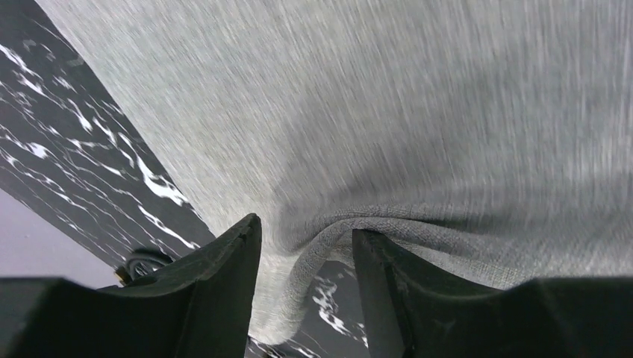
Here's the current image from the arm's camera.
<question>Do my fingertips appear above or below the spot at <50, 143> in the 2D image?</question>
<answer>Below</answer>
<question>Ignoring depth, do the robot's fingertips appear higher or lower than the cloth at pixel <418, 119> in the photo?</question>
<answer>Lower</answer>
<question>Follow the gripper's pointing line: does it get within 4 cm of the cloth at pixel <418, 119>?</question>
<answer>No</answer>
